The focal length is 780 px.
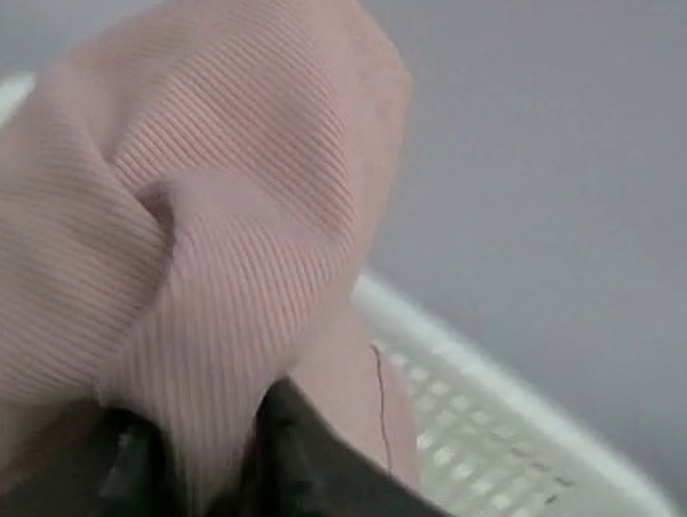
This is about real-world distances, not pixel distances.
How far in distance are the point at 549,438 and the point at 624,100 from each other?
0.490 ft

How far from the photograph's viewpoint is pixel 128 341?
0.117 m

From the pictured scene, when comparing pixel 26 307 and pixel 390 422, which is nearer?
pixel 26 307

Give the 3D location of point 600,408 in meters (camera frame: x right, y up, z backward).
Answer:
(0.146, -0.087, -0.467)

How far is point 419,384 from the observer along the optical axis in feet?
1.146

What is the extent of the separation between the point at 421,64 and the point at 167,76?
0.859 ft

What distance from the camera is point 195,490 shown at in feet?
0.374

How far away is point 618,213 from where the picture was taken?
391 mm

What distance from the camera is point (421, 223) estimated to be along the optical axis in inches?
17.46

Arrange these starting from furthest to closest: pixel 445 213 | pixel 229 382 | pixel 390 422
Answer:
pixel 445 213 → pixel 390 422 → pixel 229 382

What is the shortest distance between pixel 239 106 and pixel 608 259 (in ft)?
1.017

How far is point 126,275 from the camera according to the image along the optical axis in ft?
0.401

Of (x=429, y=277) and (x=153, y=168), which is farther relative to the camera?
(x=429, y=277)

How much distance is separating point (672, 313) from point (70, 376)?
35.8cm

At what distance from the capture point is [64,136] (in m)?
0.135

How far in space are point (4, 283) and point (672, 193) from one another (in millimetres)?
324

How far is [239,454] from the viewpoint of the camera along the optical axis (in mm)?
117

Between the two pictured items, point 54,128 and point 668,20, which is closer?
point 54,128

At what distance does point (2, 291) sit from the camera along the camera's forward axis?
0.124 m

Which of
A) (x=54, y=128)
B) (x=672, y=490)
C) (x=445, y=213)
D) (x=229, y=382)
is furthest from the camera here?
(x=672, y=490)

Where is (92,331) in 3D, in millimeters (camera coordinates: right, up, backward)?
(-40, -12, -120)

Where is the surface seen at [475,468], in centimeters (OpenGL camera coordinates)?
(5.9, -9.5, -35.7)
